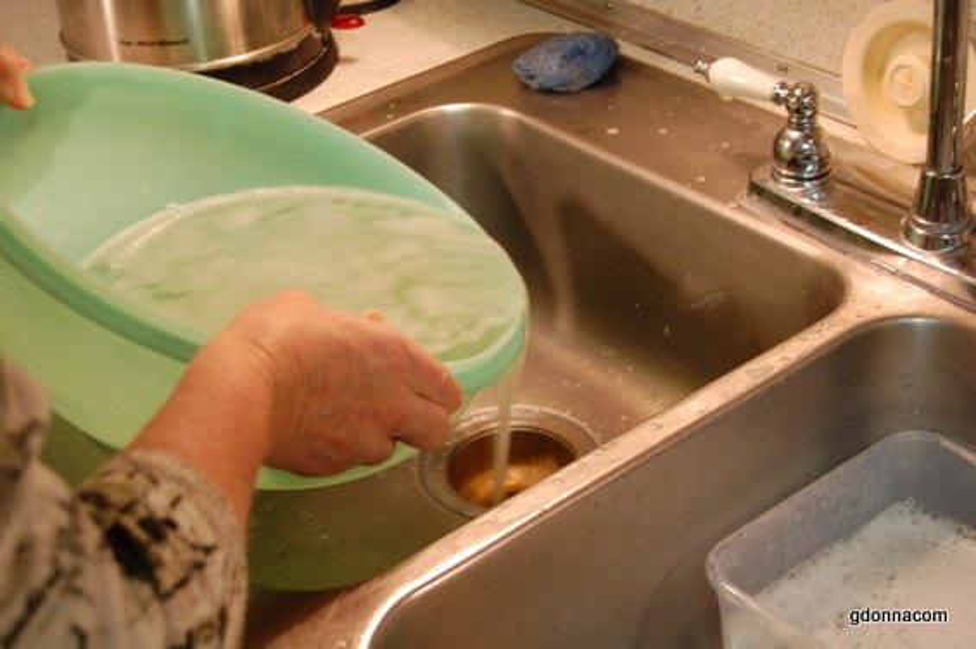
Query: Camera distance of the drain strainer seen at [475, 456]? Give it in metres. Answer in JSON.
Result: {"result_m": 1.17}
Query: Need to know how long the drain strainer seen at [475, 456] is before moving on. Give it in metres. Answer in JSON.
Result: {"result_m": 0.12}
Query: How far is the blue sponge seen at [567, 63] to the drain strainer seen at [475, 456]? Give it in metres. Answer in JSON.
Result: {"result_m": 0.31}
